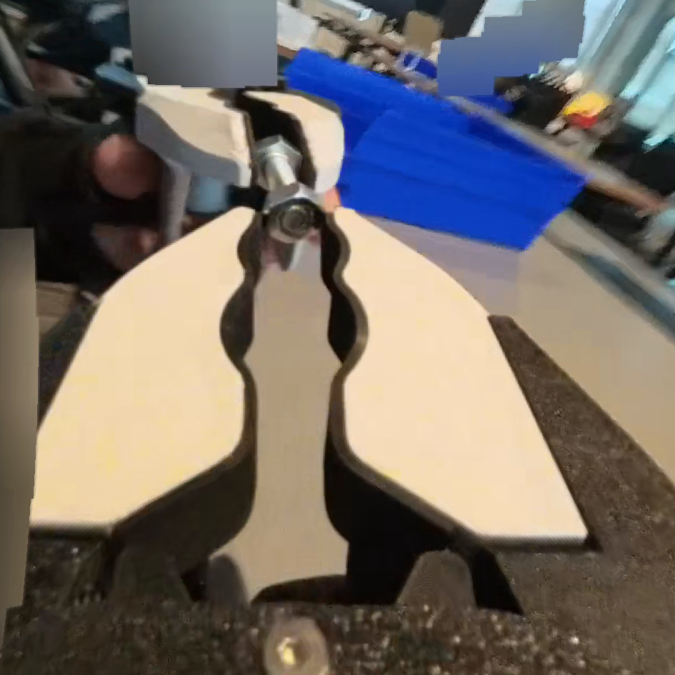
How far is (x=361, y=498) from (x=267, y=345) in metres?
0.236

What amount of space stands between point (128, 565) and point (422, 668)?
0.096 ft

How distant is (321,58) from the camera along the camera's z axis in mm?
619

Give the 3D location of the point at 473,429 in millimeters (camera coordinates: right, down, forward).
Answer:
(17, 11, 77)

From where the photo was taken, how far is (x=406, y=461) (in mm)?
73

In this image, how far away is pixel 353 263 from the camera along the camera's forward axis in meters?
0.103

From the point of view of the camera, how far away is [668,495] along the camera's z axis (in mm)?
73

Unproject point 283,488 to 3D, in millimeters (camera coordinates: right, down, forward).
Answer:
(-23, 56, 236)

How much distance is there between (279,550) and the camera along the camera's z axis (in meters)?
0.214

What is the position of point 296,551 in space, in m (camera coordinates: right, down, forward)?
(-0.016, 0.073, 0.217)

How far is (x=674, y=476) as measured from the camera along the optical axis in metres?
0.388

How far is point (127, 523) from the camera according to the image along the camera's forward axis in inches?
2.55

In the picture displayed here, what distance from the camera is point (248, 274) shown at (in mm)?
106

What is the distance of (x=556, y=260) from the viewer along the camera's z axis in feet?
2.313
